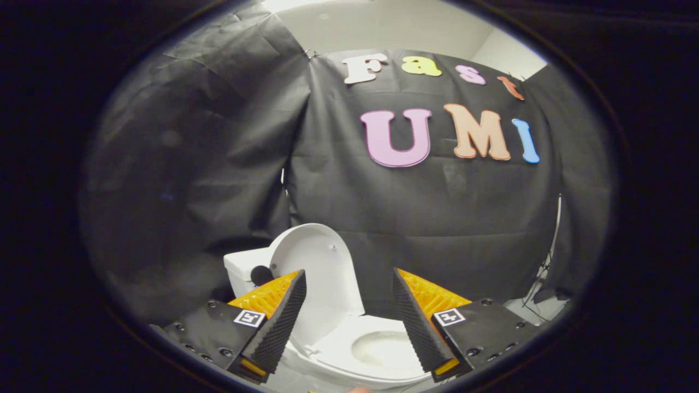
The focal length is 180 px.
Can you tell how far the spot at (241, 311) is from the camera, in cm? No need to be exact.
6 centimeters or so.
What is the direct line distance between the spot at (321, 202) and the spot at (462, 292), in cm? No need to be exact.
About 82 centimeters, straight-line.
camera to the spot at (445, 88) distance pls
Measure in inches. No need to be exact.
Depth: 25 inches.
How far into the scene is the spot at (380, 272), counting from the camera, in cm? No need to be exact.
The spot at (380, 272) sits about 71 centimeters away.
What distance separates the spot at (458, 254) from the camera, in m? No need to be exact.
I'd say 0.63 meters.
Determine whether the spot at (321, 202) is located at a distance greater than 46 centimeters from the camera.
Yes
